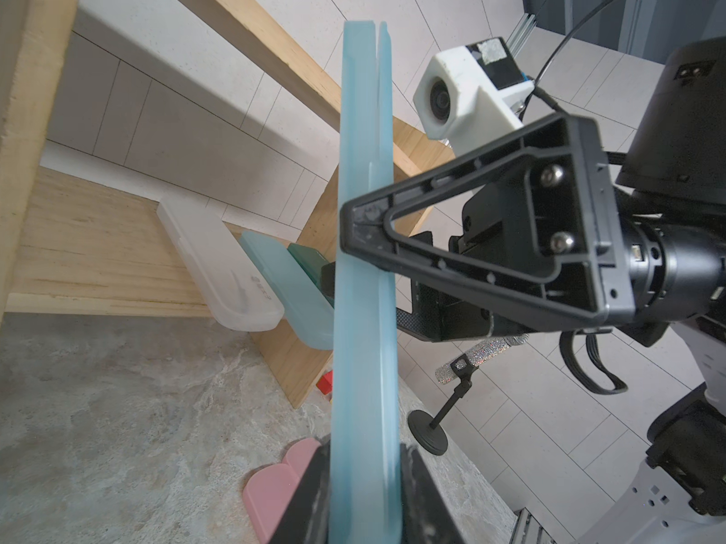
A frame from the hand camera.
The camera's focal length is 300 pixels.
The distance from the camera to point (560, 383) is 27.6 inches.
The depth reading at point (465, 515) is 22.0 inches.
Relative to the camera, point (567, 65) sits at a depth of 29.8 inches.
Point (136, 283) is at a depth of 10.1 inches.
